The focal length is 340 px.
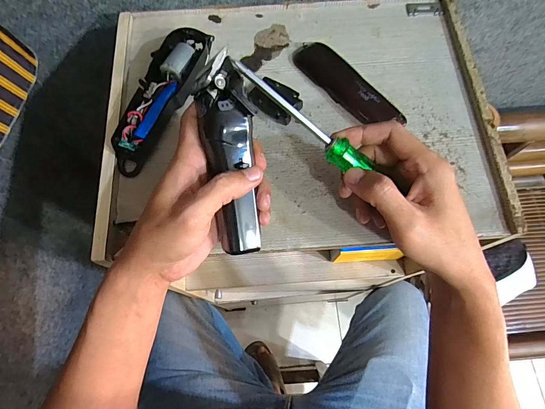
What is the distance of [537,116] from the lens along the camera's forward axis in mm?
687

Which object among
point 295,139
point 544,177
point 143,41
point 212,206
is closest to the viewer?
point 212,206

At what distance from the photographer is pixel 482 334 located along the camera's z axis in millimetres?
278

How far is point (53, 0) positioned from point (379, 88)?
1.360ft

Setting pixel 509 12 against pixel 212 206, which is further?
pixel 509 12

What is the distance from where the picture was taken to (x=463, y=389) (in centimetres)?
29.9

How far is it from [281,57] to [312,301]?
94.7 cm

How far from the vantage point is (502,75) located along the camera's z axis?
627 millimetres

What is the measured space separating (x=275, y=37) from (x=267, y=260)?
347mm

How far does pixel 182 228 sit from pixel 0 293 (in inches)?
16.92

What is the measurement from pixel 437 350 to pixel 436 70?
0.30 metres

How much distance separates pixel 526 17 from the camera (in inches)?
20.17

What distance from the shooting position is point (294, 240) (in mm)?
324

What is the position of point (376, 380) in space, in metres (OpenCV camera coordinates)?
(0.173, 0.292, 0.568)

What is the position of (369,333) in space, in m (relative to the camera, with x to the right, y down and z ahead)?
(0.188, 0.250, 0.662)

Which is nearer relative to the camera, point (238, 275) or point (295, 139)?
point (295, 139)

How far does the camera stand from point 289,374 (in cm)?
97.9

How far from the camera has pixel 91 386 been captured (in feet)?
0.95

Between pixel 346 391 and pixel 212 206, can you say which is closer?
pixel 212 206

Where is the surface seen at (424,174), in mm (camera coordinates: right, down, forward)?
(114, -23, 257)

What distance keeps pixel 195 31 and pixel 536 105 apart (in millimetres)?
741

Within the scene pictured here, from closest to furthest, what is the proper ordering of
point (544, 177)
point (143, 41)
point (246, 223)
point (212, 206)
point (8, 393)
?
point (212, 206) < point (246, 223) < point (143, 41) < point (8, 393) < point (544, 177)

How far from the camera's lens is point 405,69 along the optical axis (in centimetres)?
38.5
